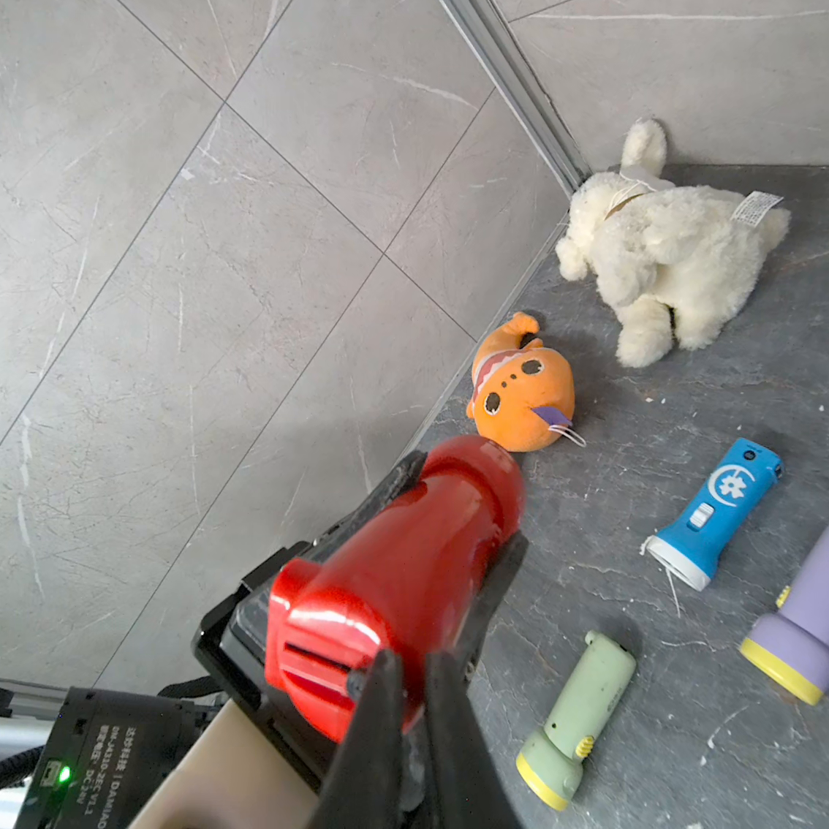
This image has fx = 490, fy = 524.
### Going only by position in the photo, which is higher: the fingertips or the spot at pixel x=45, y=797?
The fingertips.

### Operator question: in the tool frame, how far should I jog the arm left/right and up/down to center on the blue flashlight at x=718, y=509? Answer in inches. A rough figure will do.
Right 9 inches / down 6 inches.

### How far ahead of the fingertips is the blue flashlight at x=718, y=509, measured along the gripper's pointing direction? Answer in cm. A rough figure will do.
24 centimeters.

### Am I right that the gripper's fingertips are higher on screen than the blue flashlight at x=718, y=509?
No.

